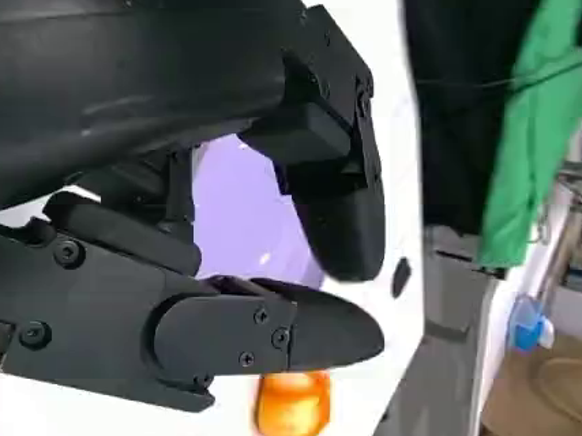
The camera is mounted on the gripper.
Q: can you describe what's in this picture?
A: a black robot gripper reaches in from the left over a white surface, with a round light purple dish behind it and a shiny orange object nearby. off to the right there's black and green fabric, some grey stuff and a blurry brown and blue area in the background.
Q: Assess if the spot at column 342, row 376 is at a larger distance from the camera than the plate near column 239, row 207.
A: yes
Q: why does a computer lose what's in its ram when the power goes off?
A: ordinary ram needs constant power to hold its data, so everything in it fades once the power is cut.
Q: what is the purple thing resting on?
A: a white surface
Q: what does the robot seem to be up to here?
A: it looks like it's reaching over a white table to handle the things on it, though the exact task isn't clear.
